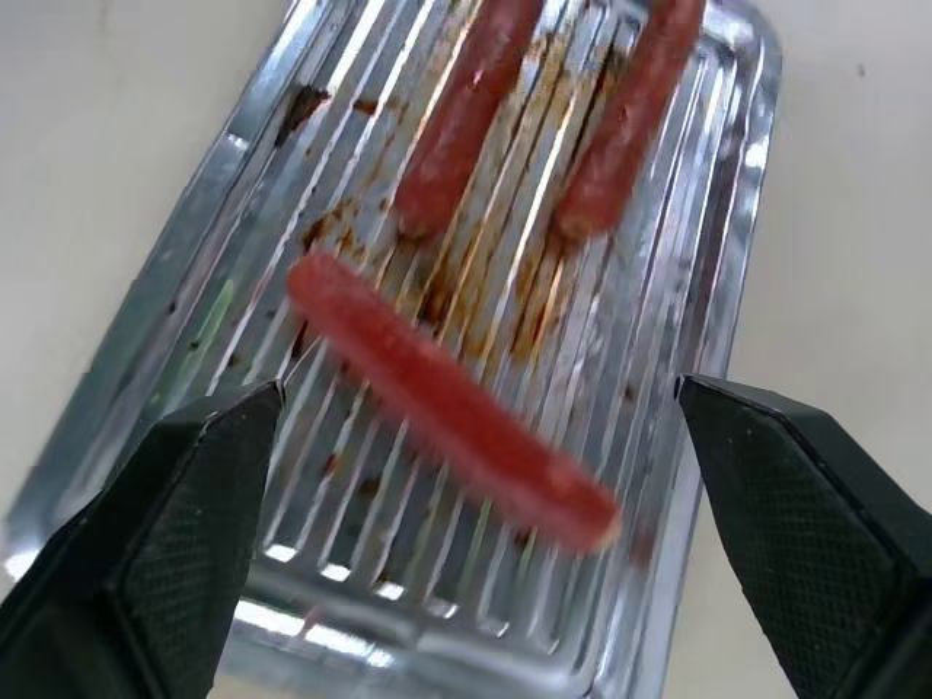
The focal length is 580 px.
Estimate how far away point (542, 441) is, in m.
0.145
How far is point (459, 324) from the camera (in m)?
0.154
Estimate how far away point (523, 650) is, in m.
0.136
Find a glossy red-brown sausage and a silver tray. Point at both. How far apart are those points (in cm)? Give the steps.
Glossy red-brown sausage: at (597, 195), depth ≈ 16.3 cm
Silver tray: at (393, 589), depth ≈ 13.4 cm
Difference in the image plane ≈ 11.3 cm
Depth difference = 16.3 - 13.4 = 2.9 cm
Distance = √(difference in the image plane² + depth difference²) = √(11.3² + 2.9²) = 11.7 cm
